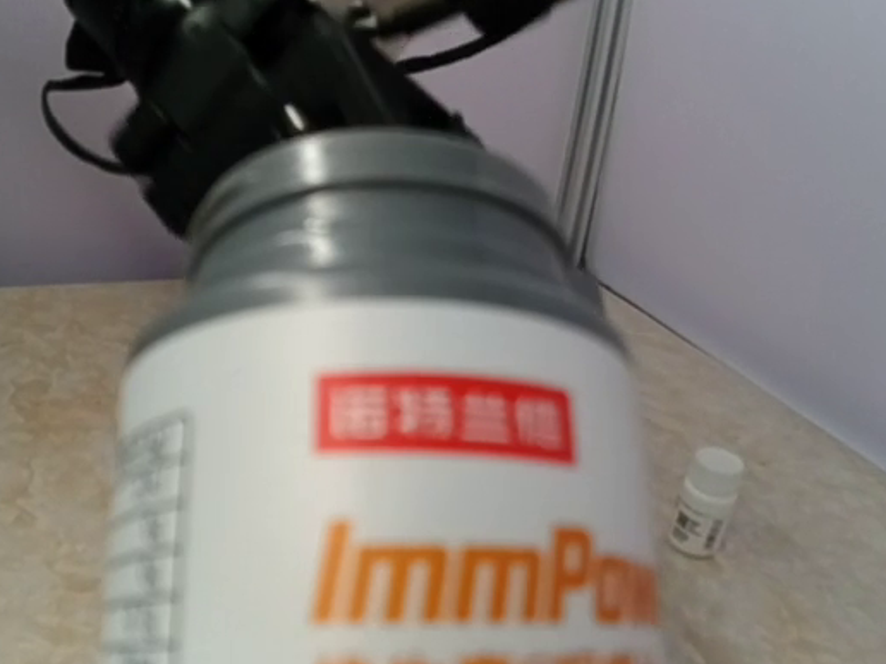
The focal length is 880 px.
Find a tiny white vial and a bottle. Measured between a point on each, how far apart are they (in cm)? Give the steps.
Tiny white vial: pixel (710, 489), depth ~ 46.9 cm
Bottle: pixel (382, 472), depth ~ 5.9 cm
Offset across the image ~ 21.2 cm
Depth offset = 46.9 - 5.9 = 41.0 cm
Total distance = sqrt(offset across the image**2 + depth offset**2) = sqrt(21.2**2 + 41.0**2) = 46.2 cm
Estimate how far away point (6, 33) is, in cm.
68.3
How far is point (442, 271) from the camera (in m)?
0.068
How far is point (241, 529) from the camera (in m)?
0.059
